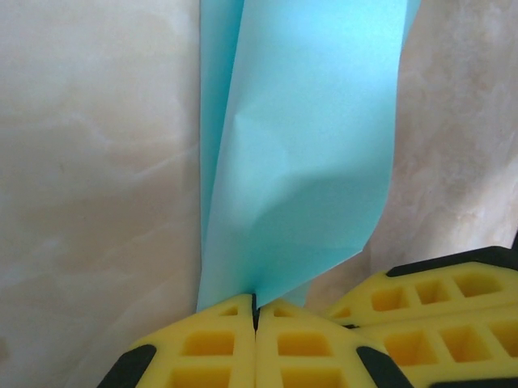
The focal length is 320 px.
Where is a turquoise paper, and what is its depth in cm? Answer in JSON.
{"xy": [299, 96], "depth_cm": 6.7}
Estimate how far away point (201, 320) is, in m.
0.07
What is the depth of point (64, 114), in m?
0.06
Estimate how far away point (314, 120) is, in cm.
6.8
